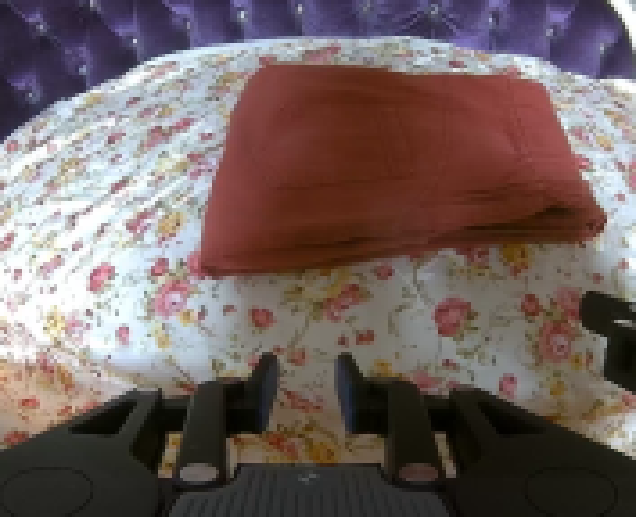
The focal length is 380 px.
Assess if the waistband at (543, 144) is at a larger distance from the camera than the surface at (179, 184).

No.

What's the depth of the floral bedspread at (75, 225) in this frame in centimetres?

29.1 cm.

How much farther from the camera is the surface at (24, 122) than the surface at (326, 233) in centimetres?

25.8 cm.

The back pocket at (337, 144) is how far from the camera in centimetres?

27.2 cm.

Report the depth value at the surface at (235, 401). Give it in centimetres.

9.3 cm.

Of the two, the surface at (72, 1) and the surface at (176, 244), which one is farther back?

The surface at (72, 1).

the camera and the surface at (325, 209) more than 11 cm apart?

Yes.

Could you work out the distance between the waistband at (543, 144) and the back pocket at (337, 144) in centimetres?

16.9 cm.

